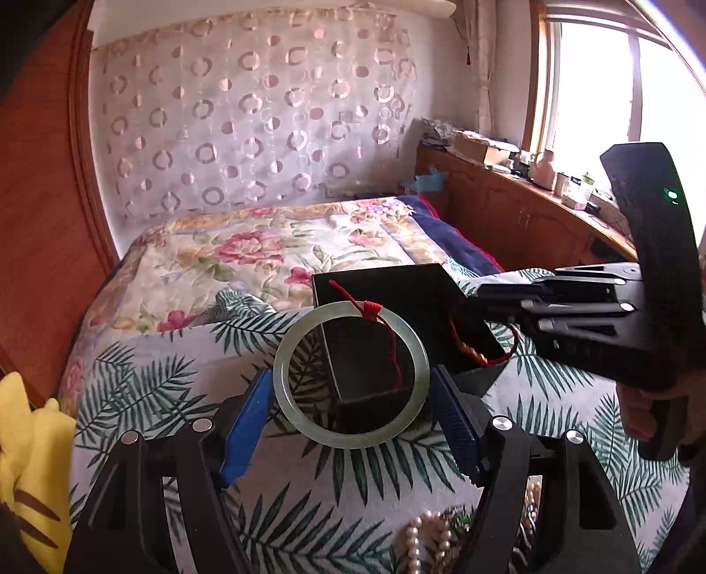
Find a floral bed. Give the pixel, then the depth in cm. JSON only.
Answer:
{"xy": [264, 247], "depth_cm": 95.2}

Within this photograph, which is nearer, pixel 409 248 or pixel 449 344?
pixel 449 344

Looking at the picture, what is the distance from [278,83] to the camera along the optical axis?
1.30 meters

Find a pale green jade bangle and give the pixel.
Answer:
(289, 404)

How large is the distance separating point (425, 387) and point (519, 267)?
1512 mm

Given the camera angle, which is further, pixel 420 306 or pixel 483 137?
pixel 483 137

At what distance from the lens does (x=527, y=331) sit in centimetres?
11.8

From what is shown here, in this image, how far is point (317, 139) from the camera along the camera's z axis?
1.66 meters

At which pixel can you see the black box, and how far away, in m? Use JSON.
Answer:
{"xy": [397, 282], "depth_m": 0.255}

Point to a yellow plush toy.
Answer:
(26,468)

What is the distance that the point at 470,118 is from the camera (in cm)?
160.4

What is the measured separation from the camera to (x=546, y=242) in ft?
3.60

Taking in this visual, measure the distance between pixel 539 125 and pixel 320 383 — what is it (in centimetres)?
209.8

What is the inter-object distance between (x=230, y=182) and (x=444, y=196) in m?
1.49

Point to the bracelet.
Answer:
(478, 356)

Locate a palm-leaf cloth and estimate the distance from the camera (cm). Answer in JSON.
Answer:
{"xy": [145, 388], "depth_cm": 19.1}

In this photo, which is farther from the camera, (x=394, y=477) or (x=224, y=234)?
(x=224, y=234)

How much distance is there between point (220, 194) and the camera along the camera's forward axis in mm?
1659

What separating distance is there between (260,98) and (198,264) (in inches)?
50.81

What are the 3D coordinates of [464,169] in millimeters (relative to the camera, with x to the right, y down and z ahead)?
(736, -859, 1520)

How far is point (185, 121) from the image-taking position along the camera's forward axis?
123.0 cm

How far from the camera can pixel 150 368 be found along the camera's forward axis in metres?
0.21

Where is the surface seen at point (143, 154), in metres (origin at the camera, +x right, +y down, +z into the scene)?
(-1.420, -0.991, 1.229)
